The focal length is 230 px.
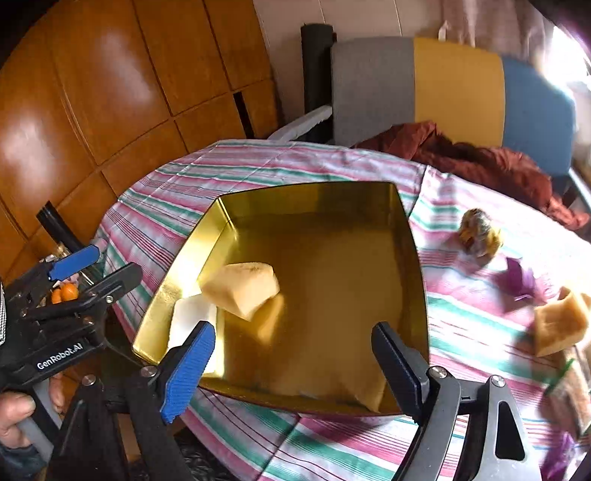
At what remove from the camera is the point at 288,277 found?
0.272 metres

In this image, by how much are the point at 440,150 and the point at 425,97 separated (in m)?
0.397

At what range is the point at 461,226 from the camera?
0.804 ft

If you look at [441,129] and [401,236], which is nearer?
[401,236]

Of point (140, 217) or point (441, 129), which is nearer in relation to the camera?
point (140, 217)

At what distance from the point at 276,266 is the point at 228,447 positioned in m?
0.218

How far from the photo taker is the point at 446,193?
337 mm

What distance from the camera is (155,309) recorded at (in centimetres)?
21.9

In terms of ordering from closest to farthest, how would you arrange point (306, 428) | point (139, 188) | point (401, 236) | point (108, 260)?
point (306, 428)
point (401, 236)
point (108, 260)
point (139, 188)

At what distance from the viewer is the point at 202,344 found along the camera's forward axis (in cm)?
9.6

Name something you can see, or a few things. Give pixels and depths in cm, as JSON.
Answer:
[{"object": "gold tray", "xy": [324, 192], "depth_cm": 32.4}, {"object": "white block", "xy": [190, 317], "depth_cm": 22.7}, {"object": "tan sponge", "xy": [241, 288], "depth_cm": 21.4}]

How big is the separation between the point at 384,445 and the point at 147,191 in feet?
2.689

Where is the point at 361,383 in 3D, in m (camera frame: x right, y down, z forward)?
(0.059, 0.124, 0.169)

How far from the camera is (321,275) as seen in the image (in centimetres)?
26.6

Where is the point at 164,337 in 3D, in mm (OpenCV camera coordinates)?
(-153, 110, 220)

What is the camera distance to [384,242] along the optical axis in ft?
0.922

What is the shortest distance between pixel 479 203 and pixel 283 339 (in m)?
0.380

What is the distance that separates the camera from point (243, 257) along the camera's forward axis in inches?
12.30
